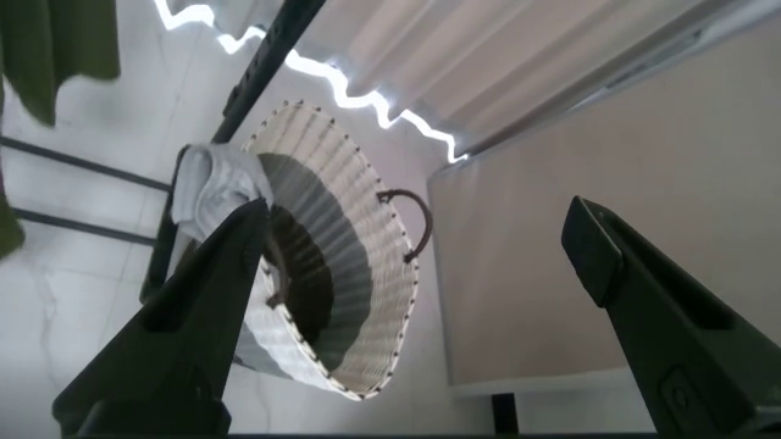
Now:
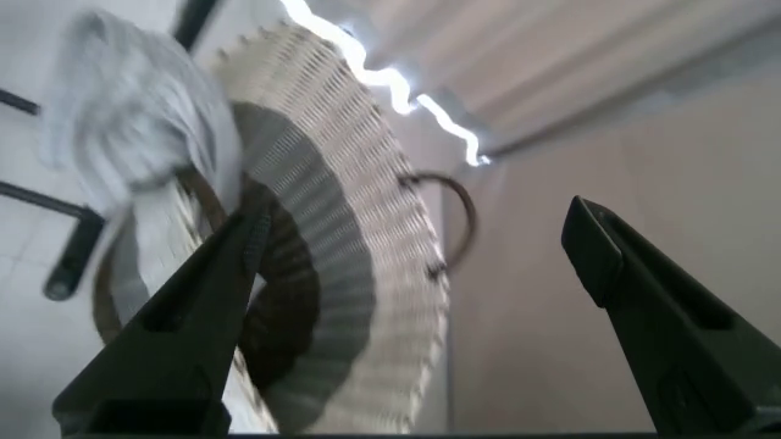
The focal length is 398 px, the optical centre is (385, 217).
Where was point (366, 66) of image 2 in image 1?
[350, 94]
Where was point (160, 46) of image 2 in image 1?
[232, 154]
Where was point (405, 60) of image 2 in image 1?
[384, 84]
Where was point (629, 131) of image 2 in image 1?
[572, 125]
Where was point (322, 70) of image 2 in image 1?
[317, 126]
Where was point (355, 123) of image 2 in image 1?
[343, 159]
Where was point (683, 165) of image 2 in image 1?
[613, 151]
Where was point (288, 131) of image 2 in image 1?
[297, 168]
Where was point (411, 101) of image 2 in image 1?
[394, 117]
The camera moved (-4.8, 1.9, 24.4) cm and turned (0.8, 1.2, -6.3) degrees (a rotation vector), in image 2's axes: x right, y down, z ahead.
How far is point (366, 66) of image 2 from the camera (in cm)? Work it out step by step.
In image 1: (350, 94)
Lens distortion: small
Without the rotation = (350, 94) rotated by (-0.8, -1.2, 6.3) degrees = (355, 96)
Parallax in y = 96 - 66 = 30 px
Pixels from centre = 96 - 217 = -121 px
Depth = (focal length * move down - pixels from centre * move ahead) / parallax = (398 * 1.9 - (-121) * 24.4) / 30 = (756.2 - (-2952.4)) / 30 = 3708.6 / 30 = 123.6 cm
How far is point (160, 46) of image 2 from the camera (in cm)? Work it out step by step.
In image 1: (232, 154)
Lens distortion: small
Without the rotation = (232, 154) rotated by (-0.8, -1.2, 6.3) degrees = (230, 142)
Parallax in y = 142 - 46 = 96 px
Pixels from centre = 142 - 217 = -75 px
Depth = (focal length * move down - pixels from centre * move ahead) / parallax = (398 * 1.9 - (-75) * 24.4) / 96 = (756.2 - (-1830)) / 96 = 2586.2 / 96 = 26.9 cm
